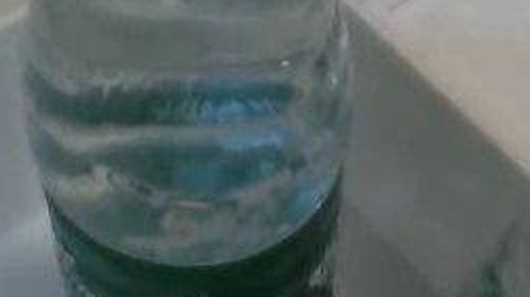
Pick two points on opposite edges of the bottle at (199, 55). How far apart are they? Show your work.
True span ≈ 5.5 cm
Endpoints: (26, 55), (347, 55)
Apparent span = 347 - 26 = 321 px
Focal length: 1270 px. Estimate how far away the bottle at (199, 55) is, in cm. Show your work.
Depth = focal length × true span / apparent span = 1270 × 5.5 / 321 = 21.8 cm
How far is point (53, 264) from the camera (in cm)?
34.0
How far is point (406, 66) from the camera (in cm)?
29.6
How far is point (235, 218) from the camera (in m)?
0.23
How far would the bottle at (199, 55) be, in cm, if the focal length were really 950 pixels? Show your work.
Depth = focal length × true span / apparent span = 950 × 5.5 / 321 = 16.3 cm
